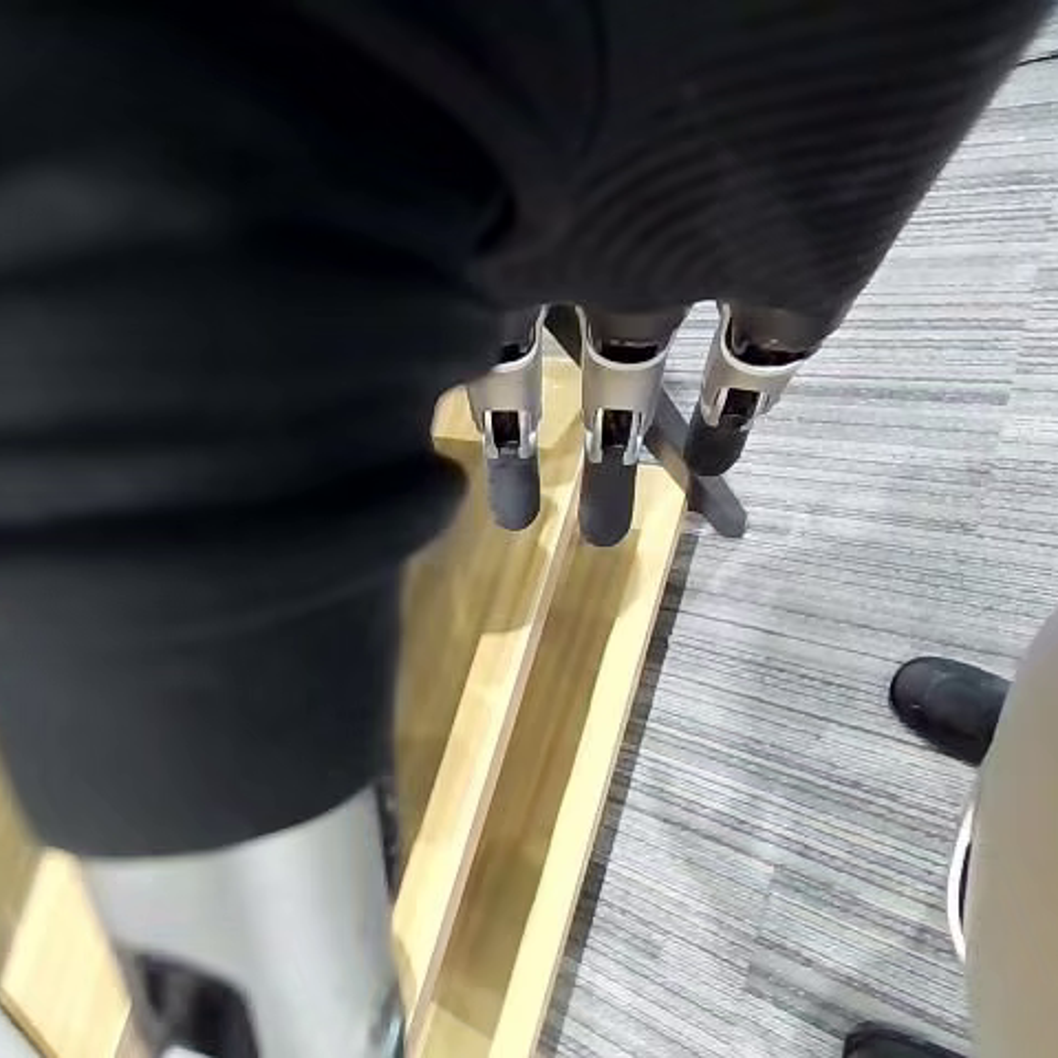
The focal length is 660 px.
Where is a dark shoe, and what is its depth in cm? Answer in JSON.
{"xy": [951, 699], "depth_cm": 47.4}
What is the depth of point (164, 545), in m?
0.042
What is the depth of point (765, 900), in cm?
51.5
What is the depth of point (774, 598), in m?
0.565
